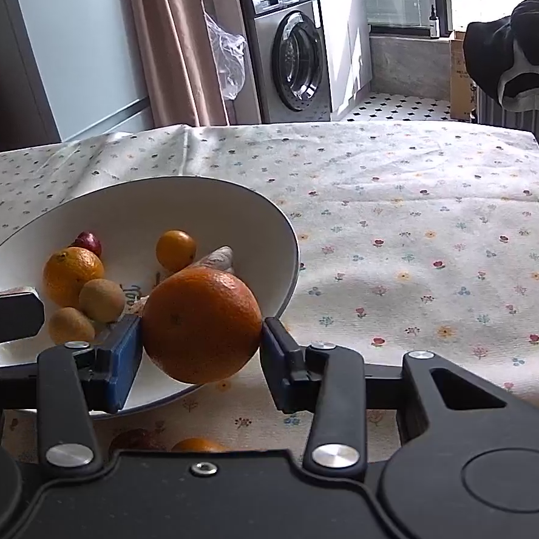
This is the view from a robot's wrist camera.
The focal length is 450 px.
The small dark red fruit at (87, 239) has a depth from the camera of three hundred two millimetres.
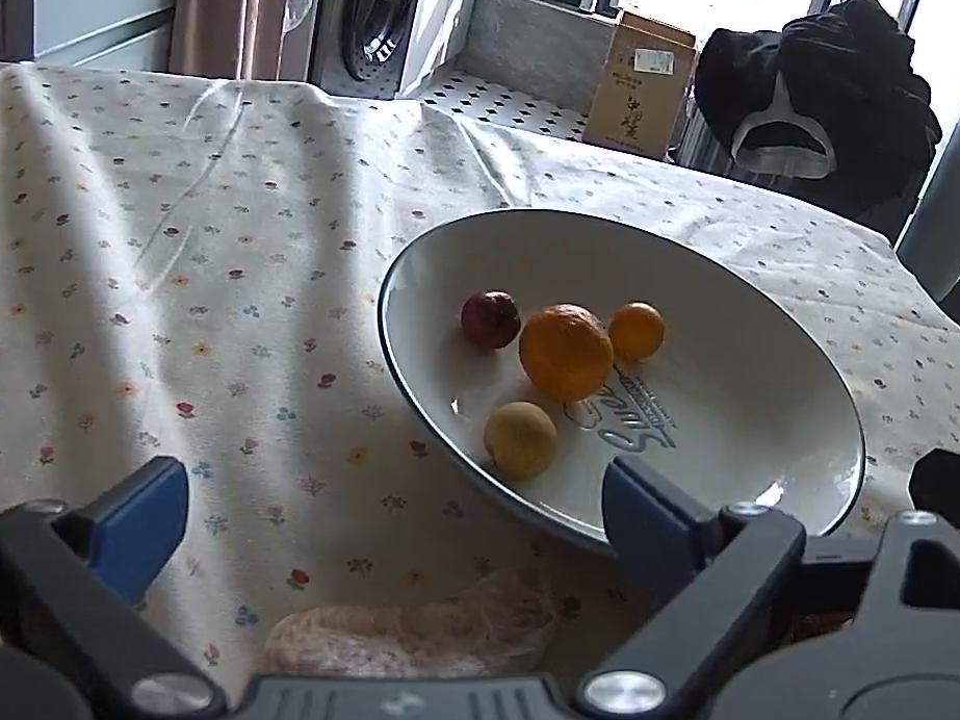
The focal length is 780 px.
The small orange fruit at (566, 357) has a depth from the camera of two hundred eighty-six millimetres.
